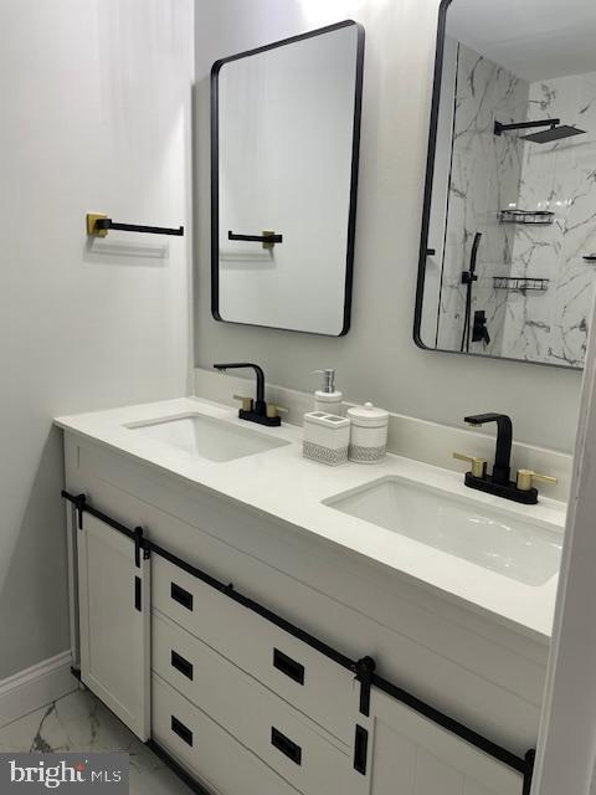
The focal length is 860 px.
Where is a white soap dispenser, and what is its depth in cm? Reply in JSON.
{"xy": [328, 394], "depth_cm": 193.9}
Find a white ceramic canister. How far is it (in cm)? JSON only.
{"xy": [368, 434], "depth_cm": 184.6}
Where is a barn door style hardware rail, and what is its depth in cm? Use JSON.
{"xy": [322, 647], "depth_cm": 152.1}
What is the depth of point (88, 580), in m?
2.111
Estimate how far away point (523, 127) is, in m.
1.648
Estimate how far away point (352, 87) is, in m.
1.895
